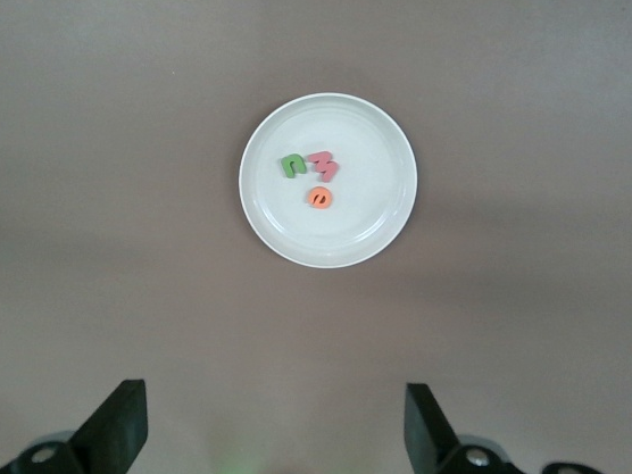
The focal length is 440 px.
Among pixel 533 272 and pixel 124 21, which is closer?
pixel 124 21

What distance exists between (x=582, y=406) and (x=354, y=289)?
0.366 metres

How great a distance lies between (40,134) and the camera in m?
0.492

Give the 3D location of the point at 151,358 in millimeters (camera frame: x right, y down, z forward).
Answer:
(-220, 163, 586)

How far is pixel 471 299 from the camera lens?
21.98 inches

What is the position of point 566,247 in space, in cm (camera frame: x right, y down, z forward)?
(30.5, 1.2, 53.7)

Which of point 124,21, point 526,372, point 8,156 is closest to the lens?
point 124,21

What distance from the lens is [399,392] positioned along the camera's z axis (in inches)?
23.72

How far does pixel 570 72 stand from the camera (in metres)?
0.475

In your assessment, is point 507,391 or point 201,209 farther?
point 507,391

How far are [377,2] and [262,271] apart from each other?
32.8cm

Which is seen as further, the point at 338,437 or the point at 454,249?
the point at 338,437

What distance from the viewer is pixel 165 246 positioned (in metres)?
0.535

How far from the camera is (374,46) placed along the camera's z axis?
0.466m

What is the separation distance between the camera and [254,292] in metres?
0.555

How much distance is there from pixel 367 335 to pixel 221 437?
262 mm

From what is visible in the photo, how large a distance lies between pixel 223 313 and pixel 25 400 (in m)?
0.321

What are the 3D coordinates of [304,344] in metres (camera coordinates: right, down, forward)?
(-0.016, 0.142, 0.579)

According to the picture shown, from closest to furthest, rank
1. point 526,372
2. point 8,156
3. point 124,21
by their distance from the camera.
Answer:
1. point 124,21
2. point 8,156
3. point 526,372

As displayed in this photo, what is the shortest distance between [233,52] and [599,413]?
0.670 metres

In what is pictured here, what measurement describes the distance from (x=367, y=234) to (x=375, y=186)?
0.057 m

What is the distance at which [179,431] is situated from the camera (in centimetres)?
62.4

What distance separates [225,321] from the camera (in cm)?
56.8
